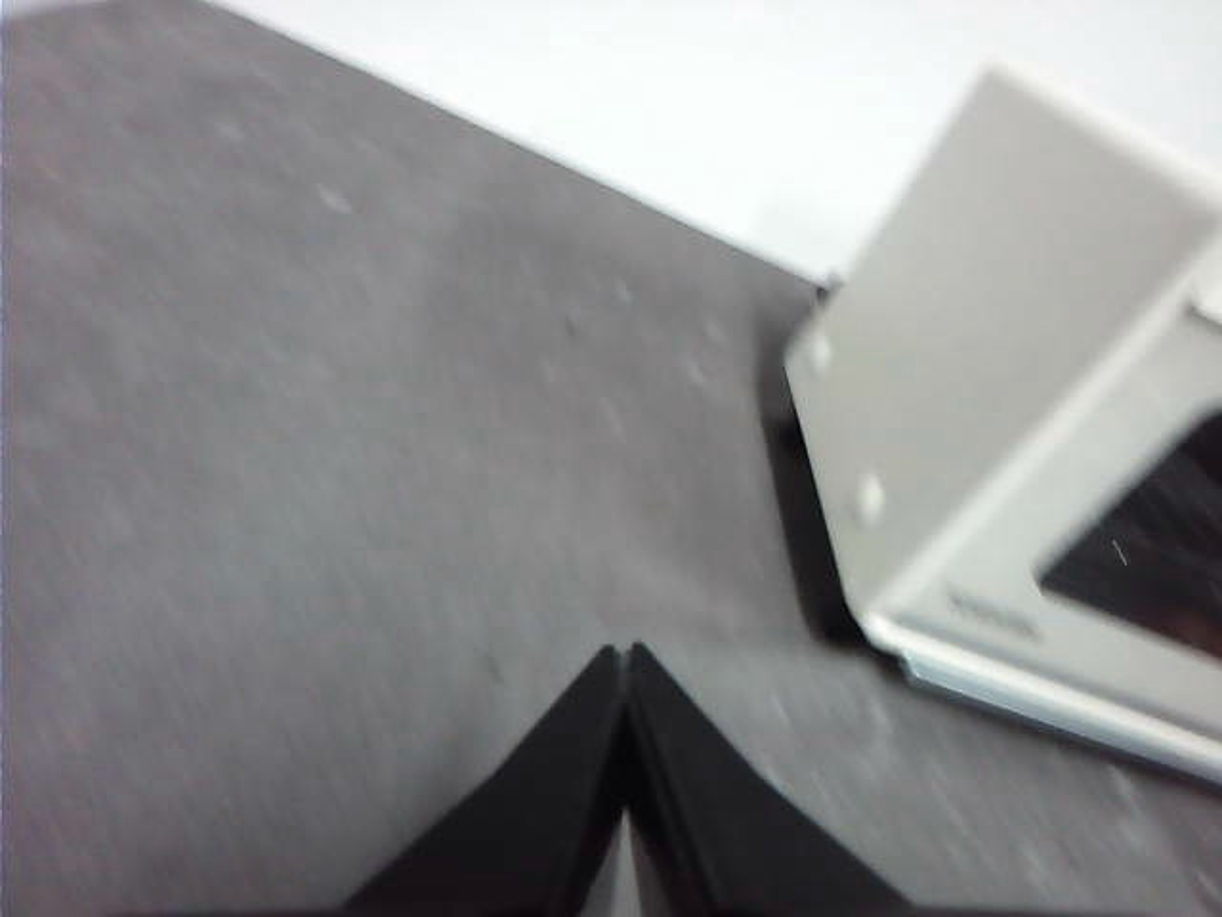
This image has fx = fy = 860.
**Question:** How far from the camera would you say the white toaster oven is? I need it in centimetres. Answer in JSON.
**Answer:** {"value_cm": 27.5}

